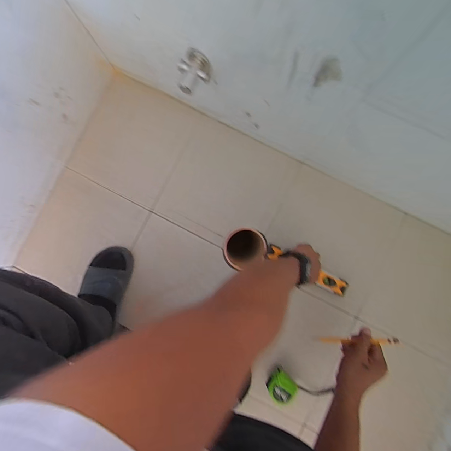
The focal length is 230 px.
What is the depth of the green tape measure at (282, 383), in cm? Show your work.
Edges: (269, 373), (293, 398)
True size ≈ 8.3 cm
Size in the image = √((293 − 269)² + (398 − 373)²) = 35 px
Distance from the camera = focal length × true size ÷ size in the image = 230 × 8.3 ÷ 35 = 54.5 cm
